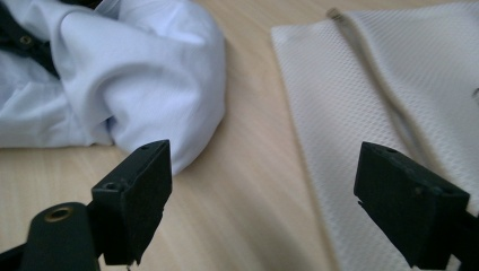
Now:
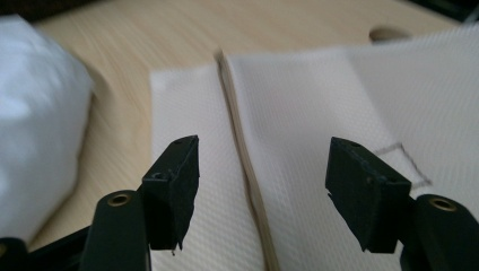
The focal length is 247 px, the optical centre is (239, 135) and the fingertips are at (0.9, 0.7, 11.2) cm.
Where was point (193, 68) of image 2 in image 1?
[309, 25]
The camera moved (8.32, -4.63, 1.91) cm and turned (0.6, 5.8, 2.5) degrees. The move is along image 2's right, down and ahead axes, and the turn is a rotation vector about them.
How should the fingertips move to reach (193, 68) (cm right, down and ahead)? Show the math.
In image 1: (309, 25)
Lens distortion: small
Corrected for the turn = (309, 25) rotated by (-0.6, -5.8, -2.5) degrees = (278, 28)
Parallax in x = 278 - 193 = 85 px
Pixels from centre = 278 - 239 = 39 px
Depth = (focal length · move right - pixels from centre · move ahead) / parallax = (247 · 8.32 - 39 · 1.91) / 85 = (2055.04 - 74.49) / 85 = 1980.55 / 85 = 23.3 cm
Right of the camera = (x - centre x) · depth / focal length = (193 - 239) · 23.3 / 247 = -4.3 cm
Down from the camera = (y - centre y) · depth / focal length = (68 - 135) · 23.3 / 247 = -6.3 cm
Offset = (right, down, depth) - fingertips = (-4.3, -6.3, 23.3) - (0.9, 0.7, 11.2) = (-5.2, -7.0, 12.1) cm
If I closed now, would that point be between the fingertips? no
